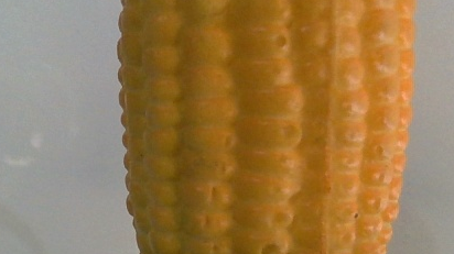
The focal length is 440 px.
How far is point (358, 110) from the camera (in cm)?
6.2
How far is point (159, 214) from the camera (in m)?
0.067
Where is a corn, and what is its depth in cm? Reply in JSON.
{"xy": [267, 117], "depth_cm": 6.0}
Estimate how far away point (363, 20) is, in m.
0.062
